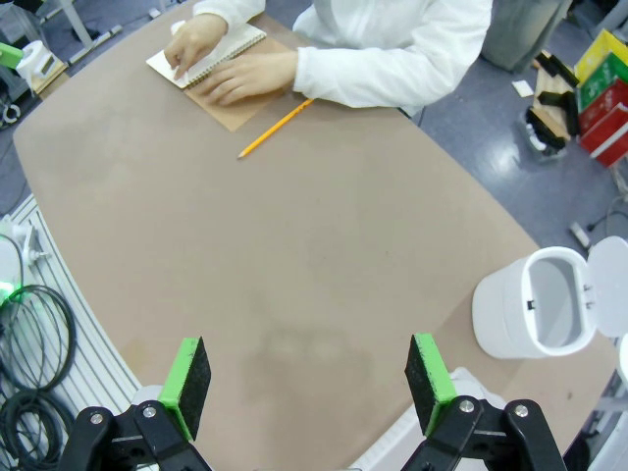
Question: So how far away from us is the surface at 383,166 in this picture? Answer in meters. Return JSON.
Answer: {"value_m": 0.549}

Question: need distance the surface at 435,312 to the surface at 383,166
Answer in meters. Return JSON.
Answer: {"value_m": 0.239}

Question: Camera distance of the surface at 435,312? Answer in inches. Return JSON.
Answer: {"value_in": 19.1}

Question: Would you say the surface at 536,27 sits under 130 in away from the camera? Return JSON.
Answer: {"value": true}

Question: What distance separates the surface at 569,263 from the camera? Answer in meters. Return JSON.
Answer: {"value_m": 0.383}

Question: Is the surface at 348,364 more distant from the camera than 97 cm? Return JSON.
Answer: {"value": false}

